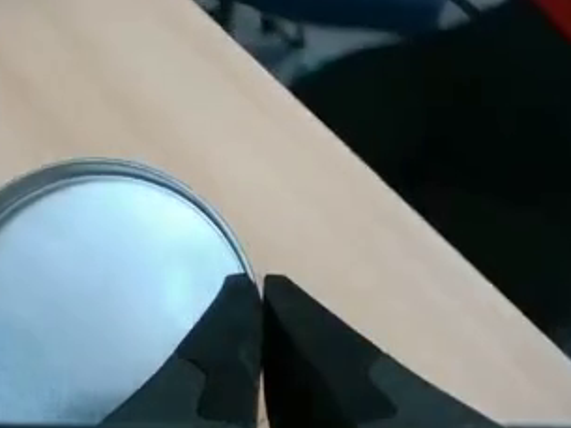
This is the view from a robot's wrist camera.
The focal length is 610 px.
measured distance the surface at column 410, row 378 to the surface at column 470, row 376 (cm) = 21.0
the surface at column 467, row 341 to the surface at column 0, row 279 straight line (cm) = 20.8
the surface at column 467, row 341 range from camera (cm) = 27.6
estimated depth of the surface at column 470, row 376 (cm) = 26.7
point-to-point distance the surface at column 377, row 21–the surface at column 23, row 99 (cm) = 105.1
farther from camera (the surface at column 377, row 21 vs the surface at column 0, row 279) = surface at column 377, row 21
